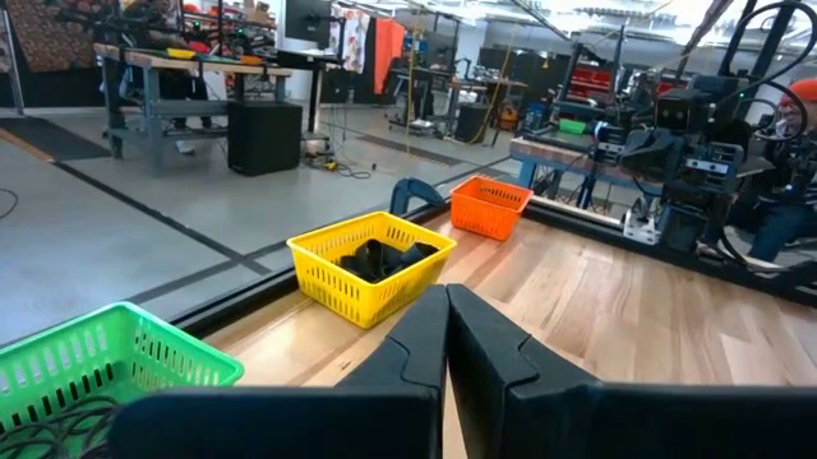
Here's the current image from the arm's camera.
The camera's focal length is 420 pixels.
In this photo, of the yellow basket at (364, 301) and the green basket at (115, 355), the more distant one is the yellow basket.
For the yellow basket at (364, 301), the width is 167 mm.
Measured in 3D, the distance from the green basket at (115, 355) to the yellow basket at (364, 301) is 181 mm.
